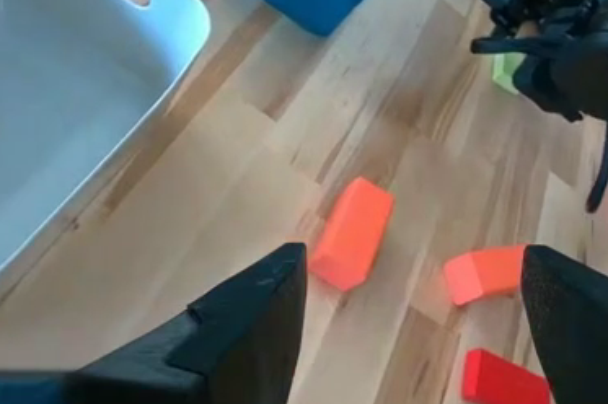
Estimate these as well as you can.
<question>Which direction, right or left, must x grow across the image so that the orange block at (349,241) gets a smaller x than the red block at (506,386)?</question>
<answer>right</answer>
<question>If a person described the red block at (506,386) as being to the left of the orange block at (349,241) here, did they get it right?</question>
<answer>no</answer>
